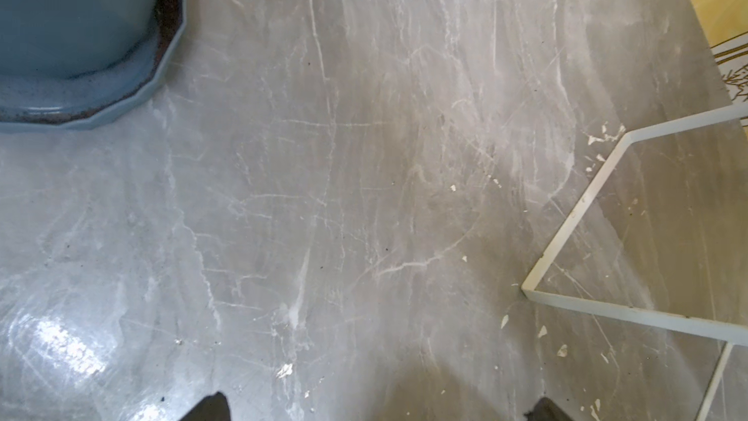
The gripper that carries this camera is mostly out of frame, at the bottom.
Which vertical way does the arm shift, in its camera's picture, to aim straight at the blue pot @ (15, 24)?
a) down
b) up
Answer:
b
how far do the fingers have to go forward to get to the blue pot @ (15, 24)
a) 3 inches
b) 4 inches
c) 6 inches
Answer:
a
Left or right of the gripper: the blue pot @ (15, 24)?
a) left
b) right
Answer:
a
